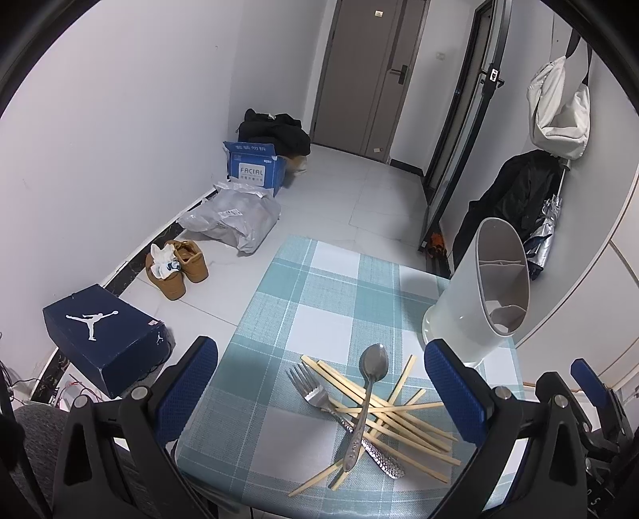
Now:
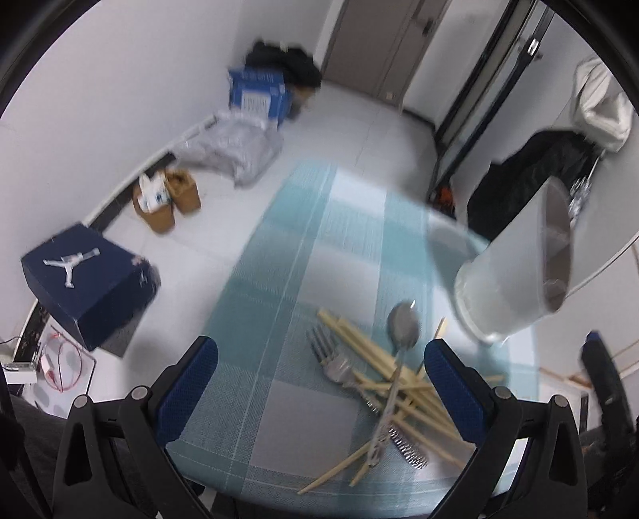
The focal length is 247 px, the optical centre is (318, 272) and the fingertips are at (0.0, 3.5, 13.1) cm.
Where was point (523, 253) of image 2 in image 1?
[470, 289]
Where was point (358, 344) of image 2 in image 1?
[335, 379]
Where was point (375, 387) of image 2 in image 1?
[348, 411]
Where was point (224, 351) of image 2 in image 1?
[230, 386]
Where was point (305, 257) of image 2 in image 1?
[291, 316]
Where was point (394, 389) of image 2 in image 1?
[364, 413]
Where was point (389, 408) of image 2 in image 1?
[360, 426]
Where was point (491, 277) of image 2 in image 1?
[449, 315]
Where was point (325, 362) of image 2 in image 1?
[308, 393]
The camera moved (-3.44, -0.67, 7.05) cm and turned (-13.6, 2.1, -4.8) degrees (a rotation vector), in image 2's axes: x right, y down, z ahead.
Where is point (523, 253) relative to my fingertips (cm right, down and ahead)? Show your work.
Match in image 1: (470, 289)
Lens distortion: too large to triangulate
Depth ≈ 16.3 cm
Right of the camera ≈ 18.4 cm
Down from the camera ≈ -1.7 cm
Offset = (right, down, depth) - fingertips = (18.4, -1.7, 16.3) - (0.0, 3.5, 13.1) = (18.4, -5.2, 3.2) cm
Would the fingertips close on that exact spot? no
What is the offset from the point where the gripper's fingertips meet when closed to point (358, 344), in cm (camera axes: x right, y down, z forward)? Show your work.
Match in image 1: (335, 379)
Lens distortion: small
Corrected for the turn = (335, 379) rotated by (13.6, -2.1, 4.8) degrees = (319, 315)
Disparity in x = 319 - 358 = -39 px
Pixels from centre = 319 - 318 = 1 px
Depth = (focal length × move right - pixels from centre × move ahead) / disparity = (247 × (-3.44) - 1 × 7.05) / (-39) = (-849.68 - 7.05) / (-39) = -856.73 / (-39) = 22.0 cm
Right of the camera ≈ 3.8 cm
Down from the camera ≈ 6.7 cm
Offset = (right, down, depth) - fingertips = (3.8, 6.7, 22.0) - (0.0, 3.5, 13.1) = (3.8, 3.2, 8.9) cm
Would the fingertips close on that exact spot? no
